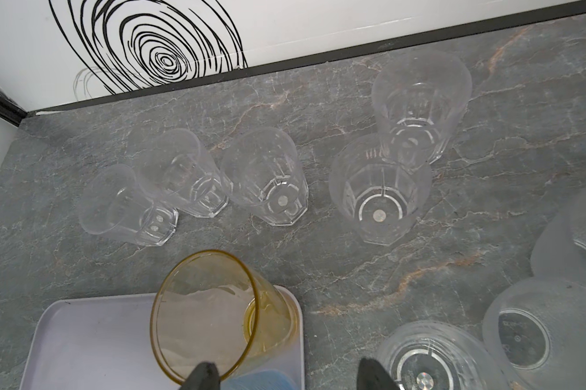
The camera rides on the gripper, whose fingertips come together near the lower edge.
[request] Robot, how far forward along the approach axis is the tray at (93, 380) from your fingertips (centimeters)? Tell me briefly.
[reply] Approximately 17.7 centimeters.
[request] How much lateral travel brings the tool tip in line with the tray (centimeters)? Tell me briefly.
[reply] For the tray: 23.4 centimeters to the left.
[request] What's the tool-frame vertical offset between the gripper's line and the tray (centimeters)? Tell me briefly.
[reply] About 25.9 centimeters down.
